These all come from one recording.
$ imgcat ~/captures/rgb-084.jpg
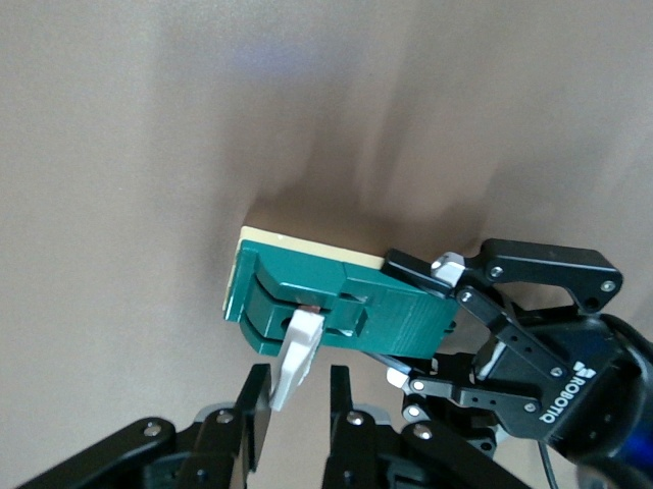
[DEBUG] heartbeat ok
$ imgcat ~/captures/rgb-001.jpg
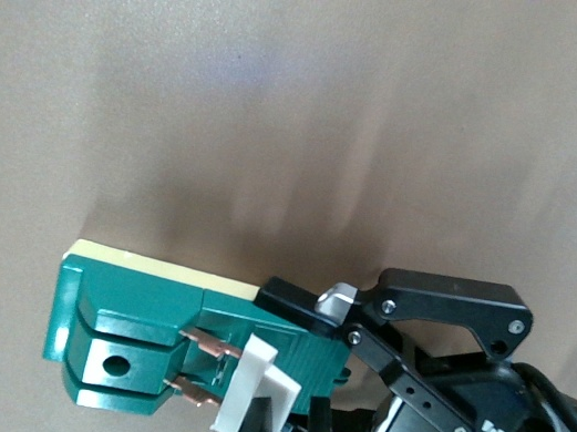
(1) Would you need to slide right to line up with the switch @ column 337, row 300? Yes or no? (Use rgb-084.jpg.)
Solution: Yes.
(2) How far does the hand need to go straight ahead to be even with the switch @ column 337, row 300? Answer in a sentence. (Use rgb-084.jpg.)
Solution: The forward offset of the switch @ column 337, row 300 from the gripper's fingertips along the tool axis is 0.03 meters.
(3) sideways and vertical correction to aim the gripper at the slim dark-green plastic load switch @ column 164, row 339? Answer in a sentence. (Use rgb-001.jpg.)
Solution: Aligning the claw with the slim dark-green plastic load switch @ column 164, row 339 in the end effector's frame takes 0.04 meters left and 0.04 meters up.
